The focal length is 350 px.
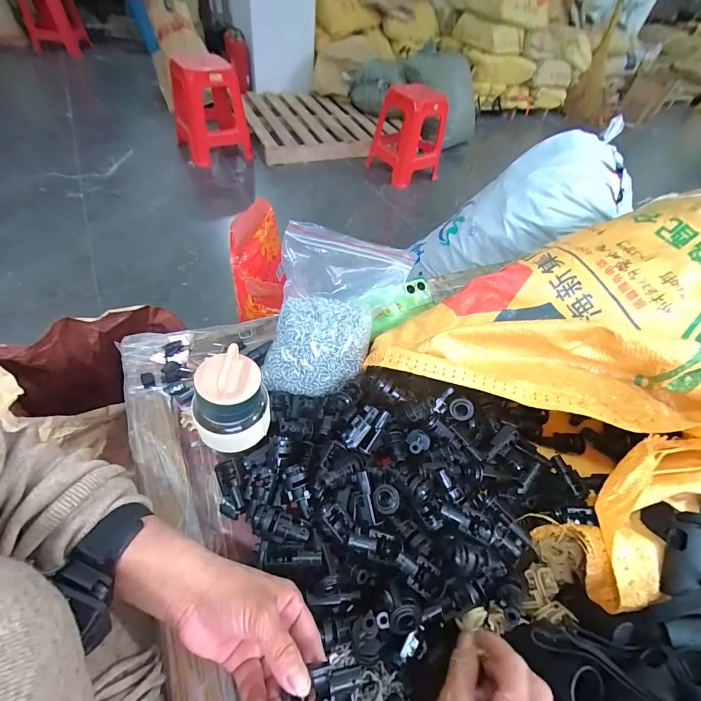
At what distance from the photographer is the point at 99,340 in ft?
2.408

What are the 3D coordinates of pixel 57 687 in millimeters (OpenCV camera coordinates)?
(-141, 162, 166)

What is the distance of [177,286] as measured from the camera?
1.543m

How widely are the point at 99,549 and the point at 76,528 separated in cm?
2.2

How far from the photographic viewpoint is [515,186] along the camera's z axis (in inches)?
34.04

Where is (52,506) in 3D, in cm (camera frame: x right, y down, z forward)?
(-21.7, 11.4, 25.3)

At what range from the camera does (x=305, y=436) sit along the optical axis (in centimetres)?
39.8

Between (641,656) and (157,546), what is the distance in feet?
1.255

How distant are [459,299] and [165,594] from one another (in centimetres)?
44.6

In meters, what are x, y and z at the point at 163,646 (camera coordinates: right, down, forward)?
(-0.152, 0.240, 0.281)

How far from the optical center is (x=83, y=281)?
1.544 meters

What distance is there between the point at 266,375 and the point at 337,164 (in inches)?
90.85

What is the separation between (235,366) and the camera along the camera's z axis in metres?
0.342

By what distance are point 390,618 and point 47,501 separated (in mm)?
278

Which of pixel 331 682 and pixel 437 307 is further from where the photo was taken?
pixel 437 307

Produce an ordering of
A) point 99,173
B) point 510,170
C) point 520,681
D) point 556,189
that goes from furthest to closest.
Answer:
point 99,173 → point 510,170 → point 556,189 → point 520,681

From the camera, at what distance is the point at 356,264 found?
1.407 ft

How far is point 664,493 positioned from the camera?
1.010ft

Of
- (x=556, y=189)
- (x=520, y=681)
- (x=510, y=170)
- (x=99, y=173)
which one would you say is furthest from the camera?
(x=99, y=173)

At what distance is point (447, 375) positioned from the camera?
356 mm

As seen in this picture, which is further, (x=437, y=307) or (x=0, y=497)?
(x=437, y=307)

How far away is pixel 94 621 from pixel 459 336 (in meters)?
0.381

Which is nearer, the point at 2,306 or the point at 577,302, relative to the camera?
the point at 577,302
